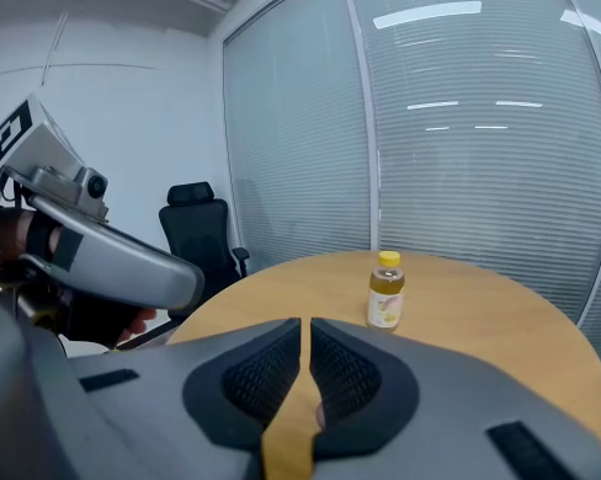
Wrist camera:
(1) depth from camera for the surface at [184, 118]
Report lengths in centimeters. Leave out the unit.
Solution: 114.7
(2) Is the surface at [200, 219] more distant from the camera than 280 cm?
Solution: No.
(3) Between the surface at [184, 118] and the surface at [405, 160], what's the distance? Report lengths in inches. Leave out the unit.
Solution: 61.5
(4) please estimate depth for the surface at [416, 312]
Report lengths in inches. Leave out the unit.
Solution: 15.6
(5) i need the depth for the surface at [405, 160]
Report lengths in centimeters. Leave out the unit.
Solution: 65.5
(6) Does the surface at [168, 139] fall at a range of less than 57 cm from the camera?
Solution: No.
